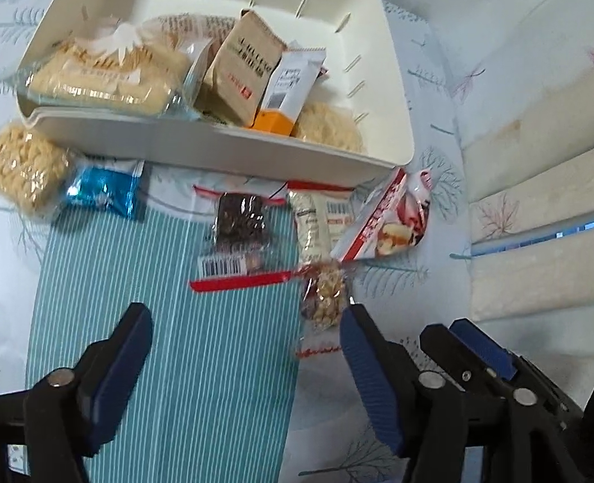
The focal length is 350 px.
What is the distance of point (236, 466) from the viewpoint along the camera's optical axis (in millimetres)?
259

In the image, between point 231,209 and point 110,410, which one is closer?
point 110,410

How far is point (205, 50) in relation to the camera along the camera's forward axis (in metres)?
0.253

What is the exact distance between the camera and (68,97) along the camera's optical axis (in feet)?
0.579

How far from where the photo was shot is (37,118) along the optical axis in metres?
0.173

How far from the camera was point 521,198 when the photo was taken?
0.332 metres

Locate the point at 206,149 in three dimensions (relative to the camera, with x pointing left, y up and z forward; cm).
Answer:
(6.7, 6.9, 24.7)

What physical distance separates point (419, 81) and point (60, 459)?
522 millimetres

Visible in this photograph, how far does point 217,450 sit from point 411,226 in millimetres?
258

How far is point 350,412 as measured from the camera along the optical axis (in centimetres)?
31.0

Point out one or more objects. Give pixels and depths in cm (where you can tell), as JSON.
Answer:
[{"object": "cloth", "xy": [177, 347], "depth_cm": 26.0}, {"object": "peanut pack", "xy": [22, 167], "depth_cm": 20.0}, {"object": "dark bag", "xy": [241, 220], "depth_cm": 28.4}, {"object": "red pack", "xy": [390, 217], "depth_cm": 28.7}, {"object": "bin", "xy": [379, 156]}, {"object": "nut bag", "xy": [323, 288], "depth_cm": 28.7}]

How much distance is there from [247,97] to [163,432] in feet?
0.957

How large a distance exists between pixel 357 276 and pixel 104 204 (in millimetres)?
239

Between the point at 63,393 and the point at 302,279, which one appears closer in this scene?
the point at 63,393

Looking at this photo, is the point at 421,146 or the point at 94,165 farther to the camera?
the point at 421,146

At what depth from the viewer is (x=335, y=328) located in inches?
12.49

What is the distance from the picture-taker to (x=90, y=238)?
0.811 ft

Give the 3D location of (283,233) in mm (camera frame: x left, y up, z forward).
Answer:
(12, 7, 313)
